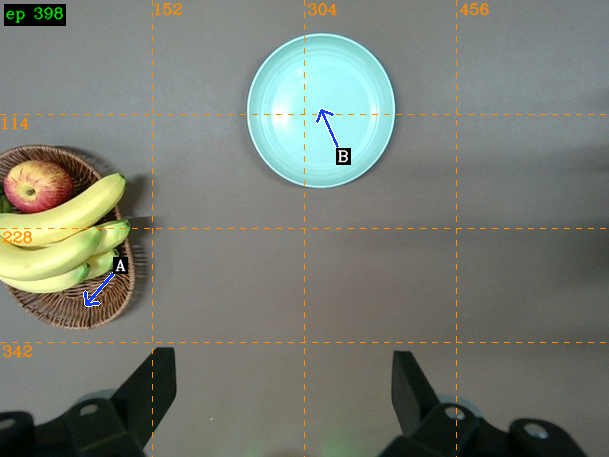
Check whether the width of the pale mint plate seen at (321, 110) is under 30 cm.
Yes.
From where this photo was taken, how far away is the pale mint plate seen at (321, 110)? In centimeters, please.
51.1
